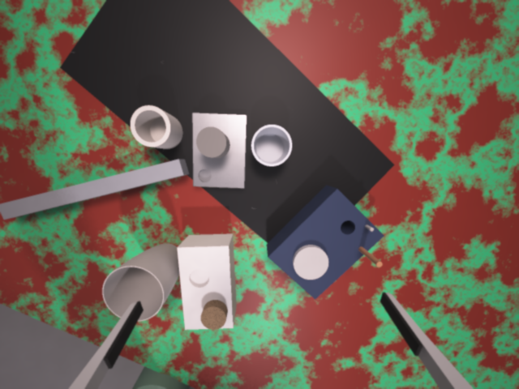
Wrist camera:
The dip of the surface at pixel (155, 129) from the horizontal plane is 1 deg.
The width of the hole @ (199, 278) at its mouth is 1.0 in.
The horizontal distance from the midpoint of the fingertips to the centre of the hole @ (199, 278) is 4.5 in.
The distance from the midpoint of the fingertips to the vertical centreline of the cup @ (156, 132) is 6.4 in.
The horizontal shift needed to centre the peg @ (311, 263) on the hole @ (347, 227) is 2.5 in.
